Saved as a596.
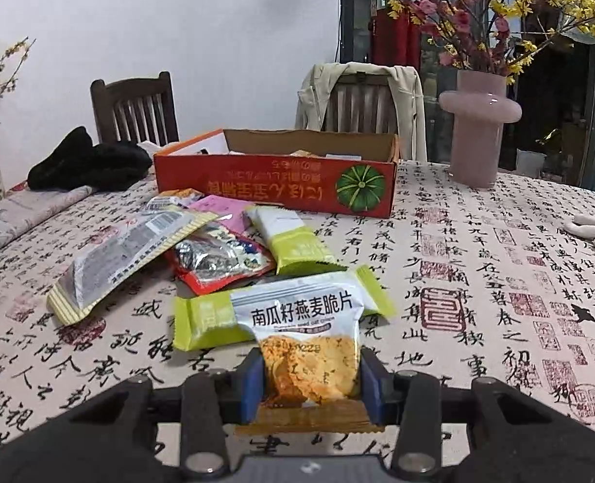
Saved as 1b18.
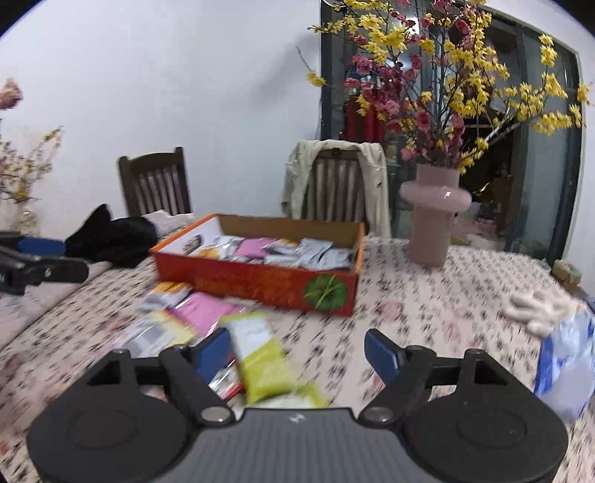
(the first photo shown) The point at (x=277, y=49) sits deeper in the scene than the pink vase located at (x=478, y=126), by 49 inches.
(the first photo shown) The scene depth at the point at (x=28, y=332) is 9 inches.
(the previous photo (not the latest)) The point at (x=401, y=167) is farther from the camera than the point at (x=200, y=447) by 23 inches.
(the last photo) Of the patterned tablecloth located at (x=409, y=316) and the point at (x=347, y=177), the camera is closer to the patterned tablecloth located at (x=409, y=316).
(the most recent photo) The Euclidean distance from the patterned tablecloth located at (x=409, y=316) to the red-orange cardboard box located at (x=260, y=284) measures 8 inches.
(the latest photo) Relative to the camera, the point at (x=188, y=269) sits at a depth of 15 inches.
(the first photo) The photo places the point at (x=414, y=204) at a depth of 18 inches.
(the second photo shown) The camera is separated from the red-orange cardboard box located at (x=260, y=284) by 15 inches.
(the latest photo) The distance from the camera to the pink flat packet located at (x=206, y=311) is 13 inches.
